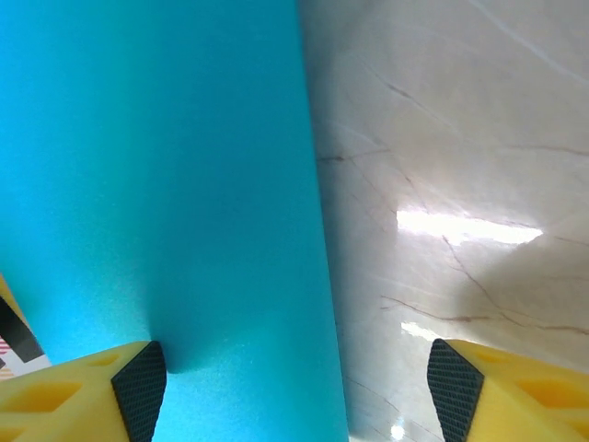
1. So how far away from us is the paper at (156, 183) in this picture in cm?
7.9 cm
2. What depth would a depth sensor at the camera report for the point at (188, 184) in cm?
7.9 cm
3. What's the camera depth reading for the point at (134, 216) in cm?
8.1 cm
